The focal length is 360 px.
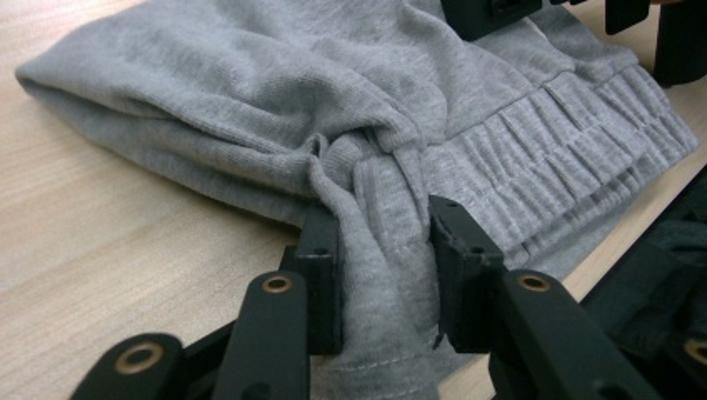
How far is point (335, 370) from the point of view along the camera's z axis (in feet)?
0.26

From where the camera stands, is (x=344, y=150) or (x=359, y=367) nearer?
(x=359, y=367)

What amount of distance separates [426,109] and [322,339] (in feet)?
0.34

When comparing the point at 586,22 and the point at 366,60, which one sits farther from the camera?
the point at 586,22

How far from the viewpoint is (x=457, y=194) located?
131 mm

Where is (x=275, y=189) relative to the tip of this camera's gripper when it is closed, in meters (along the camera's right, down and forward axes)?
(-0.035, -0.011, 0.005)

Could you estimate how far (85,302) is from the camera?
119 mm

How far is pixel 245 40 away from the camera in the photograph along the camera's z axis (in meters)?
0.14

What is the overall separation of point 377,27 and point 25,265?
0.17m

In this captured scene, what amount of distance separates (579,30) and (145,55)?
21.0 cm

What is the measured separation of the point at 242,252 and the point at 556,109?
0.469ft

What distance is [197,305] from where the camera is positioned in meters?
0.12

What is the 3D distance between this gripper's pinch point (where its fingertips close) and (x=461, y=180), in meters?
0.04

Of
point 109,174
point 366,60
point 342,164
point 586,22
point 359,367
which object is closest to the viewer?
point 359,367

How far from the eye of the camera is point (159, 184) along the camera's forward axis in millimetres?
131

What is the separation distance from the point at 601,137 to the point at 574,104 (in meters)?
0.02

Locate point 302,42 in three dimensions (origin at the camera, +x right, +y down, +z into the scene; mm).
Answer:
(-23, -70, 160)

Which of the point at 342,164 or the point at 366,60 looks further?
the point at 366,60

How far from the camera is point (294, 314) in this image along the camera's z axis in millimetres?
61

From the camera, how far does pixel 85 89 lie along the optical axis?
0.370 ft

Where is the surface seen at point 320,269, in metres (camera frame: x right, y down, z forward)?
(-0.007, 0.014, 0.076)

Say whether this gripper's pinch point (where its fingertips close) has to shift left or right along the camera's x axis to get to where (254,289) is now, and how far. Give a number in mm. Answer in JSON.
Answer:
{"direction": "left", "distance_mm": 28}

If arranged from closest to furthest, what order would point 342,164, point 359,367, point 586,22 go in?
point 359,367 < point 342,164 < point 586,22

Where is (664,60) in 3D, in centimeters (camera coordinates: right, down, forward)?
(19.2, -8.6, 22.2)

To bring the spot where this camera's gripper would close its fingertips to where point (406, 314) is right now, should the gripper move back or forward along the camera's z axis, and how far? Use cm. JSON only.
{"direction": "back", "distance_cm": 3.1}

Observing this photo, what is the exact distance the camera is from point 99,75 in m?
0.11
